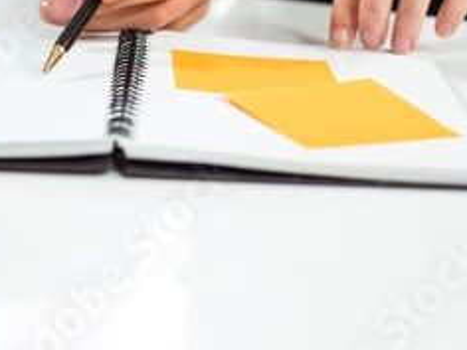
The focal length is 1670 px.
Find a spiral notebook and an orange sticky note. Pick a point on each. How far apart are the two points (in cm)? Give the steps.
Spiral notebook: at (131, 107), depth ≈ 66.7 cm
Orange sticky note: at (341, 115), depth ≈ 67.8 cm
Gap in the image plane ≈ 8.6 cm
Depth gap = 67.8 − 66.7 = 1.1 cm
Total distance = √(gap in the image plane² + depth gap²) = √(8.6² + 1.1²) = 8.7 cm
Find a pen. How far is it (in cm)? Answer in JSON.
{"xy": [86, 8], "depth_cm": 75.7}
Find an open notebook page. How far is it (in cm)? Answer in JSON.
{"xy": [278, 151], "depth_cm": 64.0}
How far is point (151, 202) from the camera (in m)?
0.617
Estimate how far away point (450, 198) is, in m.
0.625
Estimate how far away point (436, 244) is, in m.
0.597
